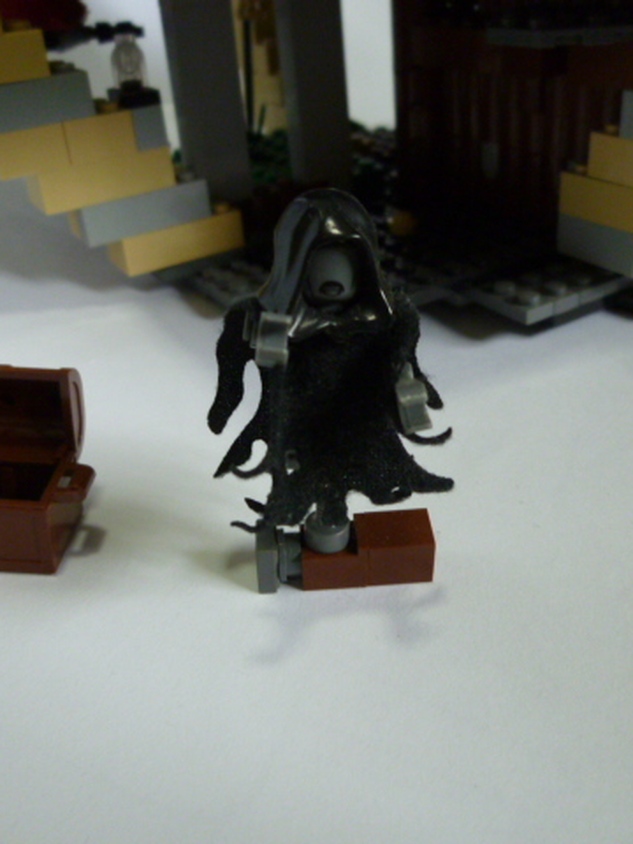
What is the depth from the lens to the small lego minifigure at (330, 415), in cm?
11.0
